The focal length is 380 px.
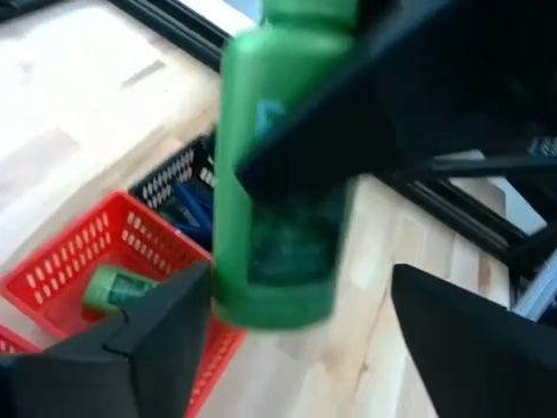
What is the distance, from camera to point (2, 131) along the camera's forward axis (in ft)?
1.154

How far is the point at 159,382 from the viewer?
0.069 m

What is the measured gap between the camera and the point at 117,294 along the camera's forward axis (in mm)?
285

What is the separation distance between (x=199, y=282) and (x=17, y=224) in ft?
0.978

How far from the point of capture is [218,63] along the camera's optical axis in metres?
0.527

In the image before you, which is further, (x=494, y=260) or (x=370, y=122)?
(x=494, y=260)

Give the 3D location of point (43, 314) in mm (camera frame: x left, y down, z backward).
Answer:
(178, 80, -278)

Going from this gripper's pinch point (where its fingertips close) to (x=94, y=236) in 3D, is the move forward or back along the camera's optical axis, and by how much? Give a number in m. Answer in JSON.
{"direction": "forward", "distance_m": 0.191}

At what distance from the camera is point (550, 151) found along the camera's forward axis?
44.5 cm

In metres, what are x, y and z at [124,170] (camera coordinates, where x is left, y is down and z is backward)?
(0.159, -0.040, -0.384)

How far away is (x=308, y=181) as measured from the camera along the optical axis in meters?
0.088

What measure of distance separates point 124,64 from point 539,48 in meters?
0.487

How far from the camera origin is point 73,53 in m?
0.445

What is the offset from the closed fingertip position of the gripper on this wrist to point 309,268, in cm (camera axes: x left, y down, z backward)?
(-0.1, -0.3, 0.4)

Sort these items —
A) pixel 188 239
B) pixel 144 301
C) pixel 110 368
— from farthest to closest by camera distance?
1. pixel 188 239
2. pixel 144 301
3. pixel 110 368

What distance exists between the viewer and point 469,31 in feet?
0.263

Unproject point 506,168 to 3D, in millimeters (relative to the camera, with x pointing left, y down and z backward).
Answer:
(-278, -49, -462)

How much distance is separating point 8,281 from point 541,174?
0.540 metres

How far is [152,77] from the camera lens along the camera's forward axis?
0.478 metres

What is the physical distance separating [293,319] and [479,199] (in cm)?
60.7

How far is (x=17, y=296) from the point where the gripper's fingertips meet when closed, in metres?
0.232

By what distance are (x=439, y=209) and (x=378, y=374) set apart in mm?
273

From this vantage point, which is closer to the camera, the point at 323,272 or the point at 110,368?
the point at 110,368

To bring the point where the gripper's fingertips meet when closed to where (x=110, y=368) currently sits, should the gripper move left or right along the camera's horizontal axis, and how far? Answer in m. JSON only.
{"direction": "left", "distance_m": 0.031}

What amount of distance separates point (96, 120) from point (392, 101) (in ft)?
1.312

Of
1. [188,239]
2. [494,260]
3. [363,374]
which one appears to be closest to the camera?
[188,239]

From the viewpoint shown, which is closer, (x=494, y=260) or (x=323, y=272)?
(x=323, y=272)
